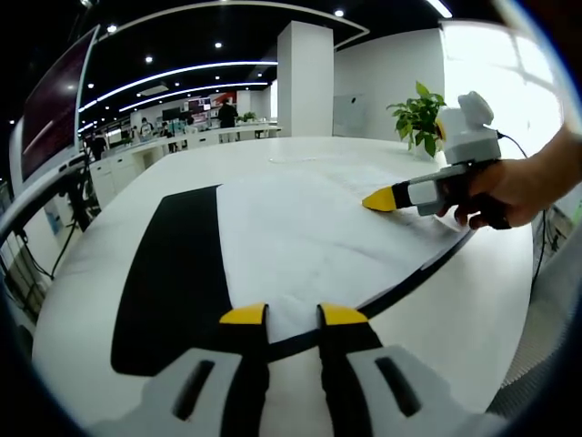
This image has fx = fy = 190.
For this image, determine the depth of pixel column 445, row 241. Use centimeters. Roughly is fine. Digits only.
16
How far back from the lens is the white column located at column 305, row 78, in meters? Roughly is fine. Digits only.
2.28
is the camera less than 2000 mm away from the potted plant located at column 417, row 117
yes
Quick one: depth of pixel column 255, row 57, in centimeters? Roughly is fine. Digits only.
368
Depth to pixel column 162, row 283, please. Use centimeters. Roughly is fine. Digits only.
13
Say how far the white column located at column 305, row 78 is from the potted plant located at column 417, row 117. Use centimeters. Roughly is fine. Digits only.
233
